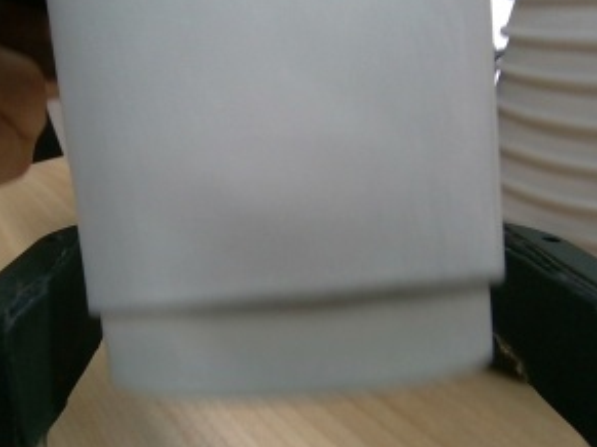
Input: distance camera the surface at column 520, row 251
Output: About 8.5 cm
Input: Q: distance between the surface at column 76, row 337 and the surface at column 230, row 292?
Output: About 3.1 cm
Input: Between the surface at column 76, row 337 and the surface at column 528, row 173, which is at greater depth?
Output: The surface at column 528, row 173
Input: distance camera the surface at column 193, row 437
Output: About 17.9 cm
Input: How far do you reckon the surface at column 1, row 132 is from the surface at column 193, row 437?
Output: About 13.7 cm
